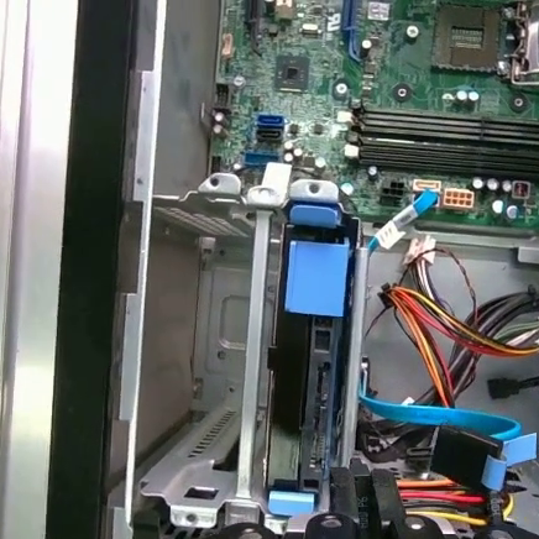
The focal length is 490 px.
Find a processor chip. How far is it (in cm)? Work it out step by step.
Location: (467, 30)
Edges: (434, 35), (499, 40)
Apparent size = √((499 - 434)² + (40 - 35)²) = 65 px
Real size ≈ 4.2 cm
Distance from the camera = focal length · real size / apparent size = 490 · 4.2 / 65 = 31.7 cm
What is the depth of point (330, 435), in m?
0.187
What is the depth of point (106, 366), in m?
0.164
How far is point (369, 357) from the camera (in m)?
0.332
